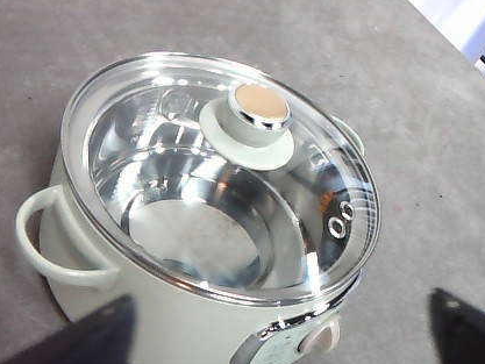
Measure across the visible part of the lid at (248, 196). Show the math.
Actual size ≈ 23.4 cm
Edges: (75, 94), (362, 264)
Size in the image = √((362 − 75)² + (264 − 94)²) = 334 px
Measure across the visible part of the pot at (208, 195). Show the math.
Actual size ≈ 21.2 cm
Edges: (57, 154), (349, 290)
Size in the image = √((349 − 57)² + (290 − 154)²) = 322 px
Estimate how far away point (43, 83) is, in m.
0.55
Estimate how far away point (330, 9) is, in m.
0.93
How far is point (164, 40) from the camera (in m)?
0.68
